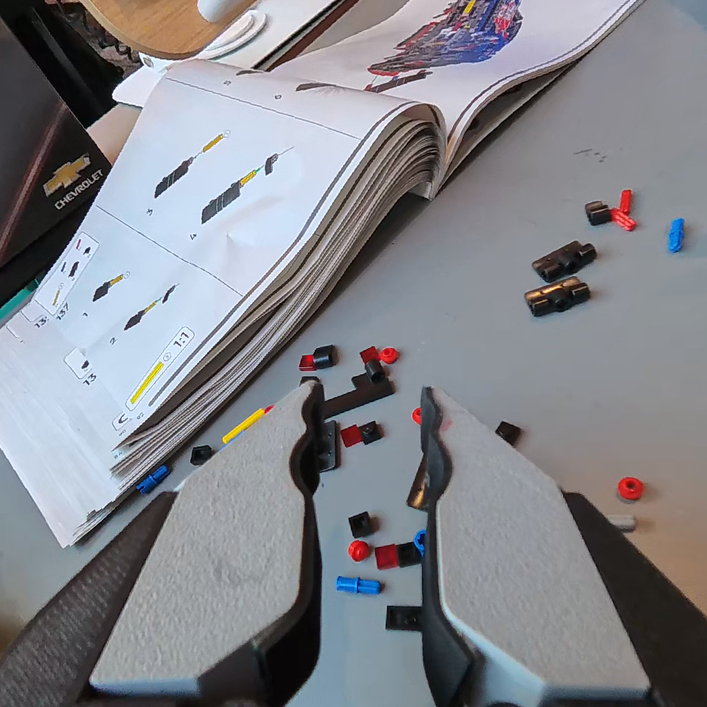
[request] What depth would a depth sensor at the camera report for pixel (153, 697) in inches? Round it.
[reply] The camera is 2 in from pixel (153, 697).
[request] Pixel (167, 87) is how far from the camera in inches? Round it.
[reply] I'd say 14 in.
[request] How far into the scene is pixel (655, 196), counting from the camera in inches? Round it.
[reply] About 10 in from the camera.
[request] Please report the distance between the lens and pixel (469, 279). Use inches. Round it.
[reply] Depth: 10 in.
